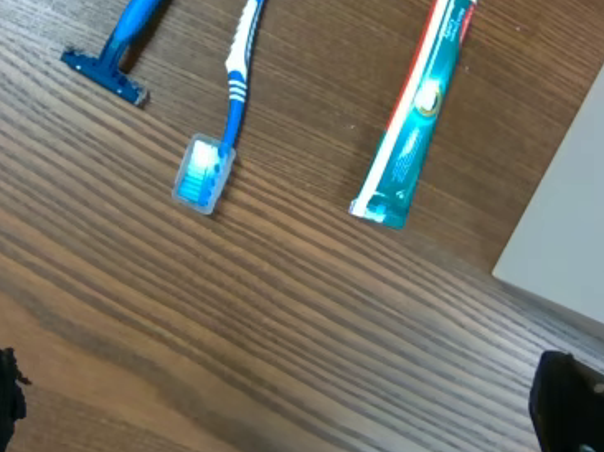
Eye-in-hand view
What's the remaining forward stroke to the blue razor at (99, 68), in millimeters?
184 millimeters
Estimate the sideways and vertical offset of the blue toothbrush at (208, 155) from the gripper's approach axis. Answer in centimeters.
3.4 centimeters to the left, then 2.9 centimeters down
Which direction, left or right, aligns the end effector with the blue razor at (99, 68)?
Left
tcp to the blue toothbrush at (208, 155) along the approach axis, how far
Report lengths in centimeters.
17.2 centimeters
